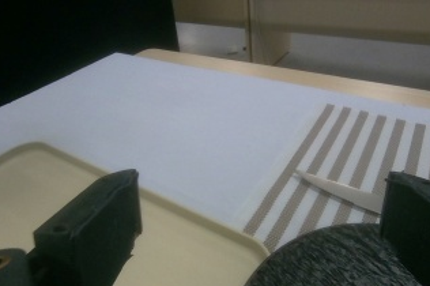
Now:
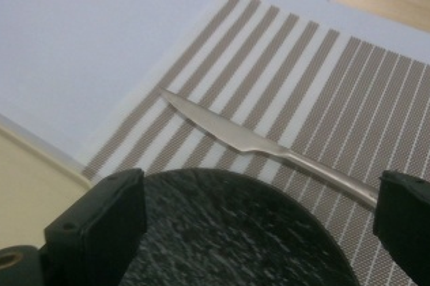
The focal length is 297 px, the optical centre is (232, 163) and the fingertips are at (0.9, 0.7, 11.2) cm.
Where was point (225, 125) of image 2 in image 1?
[357, 194]
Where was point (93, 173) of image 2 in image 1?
[251, 233]
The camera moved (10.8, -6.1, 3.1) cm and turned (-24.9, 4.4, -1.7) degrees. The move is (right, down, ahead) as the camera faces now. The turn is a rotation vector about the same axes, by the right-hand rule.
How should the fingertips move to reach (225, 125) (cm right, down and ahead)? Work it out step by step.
Match in image 1: (357, 194)
Lens distortion: small
With the camera's turn undone = (357, 194) rotated by (24.9, -4.4, 1.7) degrees = (337, 66)
Shift in x = 337 - 225 = 112 px
Pixels from centre = 337 - 232 = 105 px
Depth = (focal length · move right - pixels from centre · move ahead) / shift = (297 · 10.8 - 105 · 3.1) / 112 = (3207.6 - 325.5) / 112 = 2882.1 / 112 = 25.7 cm
Right of the camera = (x - centre x) · depth / focal length = (225 - 232) · 25.7 / 297 = -0.6 cm
Down from the camera = (y - centre y) · depth / focal length = (125 - 163) · 25.7 / 297 = -3.3 cm
Offset = (right, down, depth) - fingertips = (-0.6, -3.3, 25.7) - (0.9, 0.7, 11.2) = (-1.5, -4.0, 14.5) cm
Between the fingers? no
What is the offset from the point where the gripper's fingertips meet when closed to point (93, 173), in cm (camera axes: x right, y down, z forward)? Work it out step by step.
Match in image 1: (251, 233)
Lens distortion: small
With the camera's turn undone = (251, 233) rotated by (24.9, -4.4, 1.7) degrees = (228, 102)
Shift in x = 228 - 93 = 135 px
Pixels from centre = 228 - 232 = -4 px
Depth = (focal length · move right - pixels from centre · move ahead) / shift = (297 · 10.8 - (-4) · 3.1) / 135 = (3207.6 - (-12.4)) / 135 = 3220 / 135 = 23.9 cm
Right of the camera = (x - centre x) · depth / focal length = (93 - 232) · 23.9 / 297 = -11.2 cm
Down from the camera = (y - centre y) · depth / focal length = (173 - 163) · 23.9 / 297 = 0.8 cm
Offset = (right, down, depth) - fingertips = (-11.2, 0.8, 23.9) - (0.9, 0.7, 11.2) = (-12.1, 0.1, 12.7) cm
Between the fingers? no
